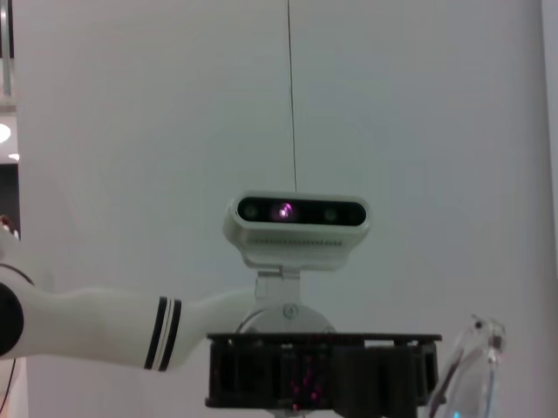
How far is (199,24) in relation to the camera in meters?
0.750

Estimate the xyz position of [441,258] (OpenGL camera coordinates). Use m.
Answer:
(0.229, -0.070, -0.775)

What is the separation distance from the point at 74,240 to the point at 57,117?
0.579 ft

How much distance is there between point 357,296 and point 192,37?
44.1cm

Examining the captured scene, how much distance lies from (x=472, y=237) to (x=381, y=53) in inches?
11.63

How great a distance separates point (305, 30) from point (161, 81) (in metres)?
0.216

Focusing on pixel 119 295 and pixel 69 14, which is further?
pixel 69 14

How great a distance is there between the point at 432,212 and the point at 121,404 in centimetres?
52.0

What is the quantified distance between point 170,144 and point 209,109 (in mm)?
76

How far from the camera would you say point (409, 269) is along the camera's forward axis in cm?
77.5

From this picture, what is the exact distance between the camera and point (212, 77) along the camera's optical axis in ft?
2.488

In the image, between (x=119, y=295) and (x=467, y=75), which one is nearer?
(x=119, y=295)

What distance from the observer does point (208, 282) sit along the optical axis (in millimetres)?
764

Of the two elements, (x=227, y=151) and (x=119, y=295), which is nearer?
(x=119, y=295)

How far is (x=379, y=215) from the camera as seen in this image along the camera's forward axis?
76.7 cm

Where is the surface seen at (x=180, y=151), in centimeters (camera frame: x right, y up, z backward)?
(-15.1, 8.6, -76.2)

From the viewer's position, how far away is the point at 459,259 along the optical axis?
0.775 meters

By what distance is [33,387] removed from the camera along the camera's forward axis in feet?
2.452

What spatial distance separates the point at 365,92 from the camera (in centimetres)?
74.7

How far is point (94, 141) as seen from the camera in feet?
2.488

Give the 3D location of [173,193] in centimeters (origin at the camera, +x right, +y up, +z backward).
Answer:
(-16.0, 2.4, -76.4)
